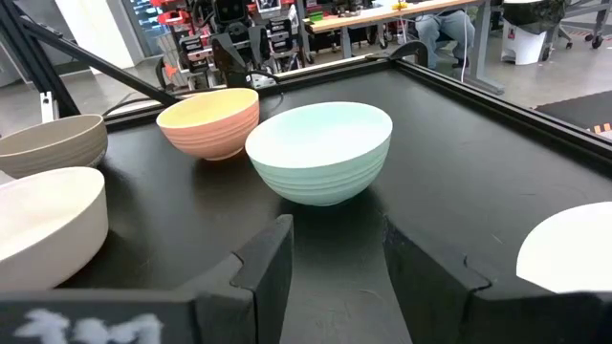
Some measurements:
In this photo, of point x=529, y=63 and point x=217, y=134, the more distant one is point x=529, y=63.
Depth comparison of point x=112, y=96 and point x=556, y=114: the farther is point x=112, y=96.
From the lens, point x=418, y=22 is about 2.4 meters away.
From the viewpoint of this photo, point x=279, y=106 is 0.6 meters away.
The camera sees point x=404, y=113 at a depth of 0.5 meters.
Point x=112, y=96 lies at a distance from point x=529, y=63 of about 4.2 meters.
